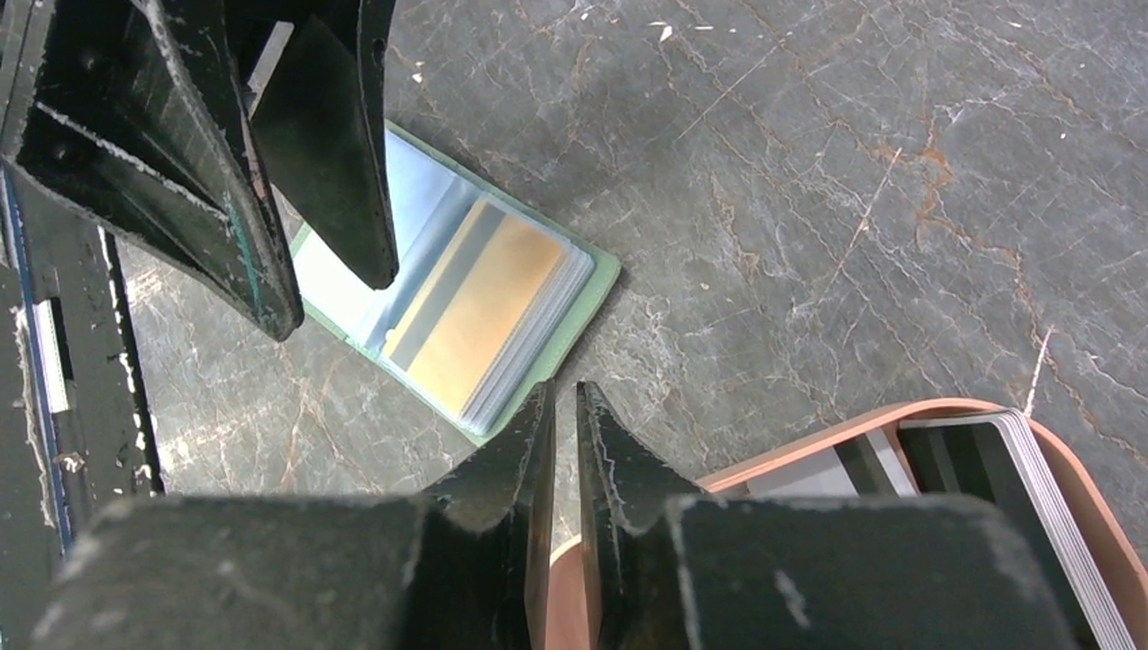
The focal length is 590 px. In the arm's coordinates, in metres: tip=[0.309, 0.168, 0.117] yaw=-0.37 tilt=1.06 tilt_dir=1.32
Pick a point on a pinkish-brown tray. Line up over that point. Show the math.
Pinkish-brown tray: at (1117, 561)
Spot straight below the gripper: (622, 404)
Gap right in the image ≈ 0.152 m
Gap up in the image ≈ -0.048 m
Image right, in the arm's axes = (cos(yaw), sin(yaw)) = (cos(-0.37), sin(-0.37)) = (0.932, -0.362)
Image up, in the arm's axes = (-sin(yaw), cos(yaw)) = (0.362, 0.932)
Move = gap right * image right + gap up * image up = 0.152 * (0.932, -0.362) + (-0.048) * (0.362, 0.932) = (0.124, -0.100) m
Goal = tip + move = (0.309, 0.168) + (0.124, -0.100) = (0.433, 0.068) m
Distance to move = sqrt(0.124^2 + (-0.100)^2) = 0.159 m
Lined up before the move (within 0.02 m)? 0.159 >= 0.02, so no
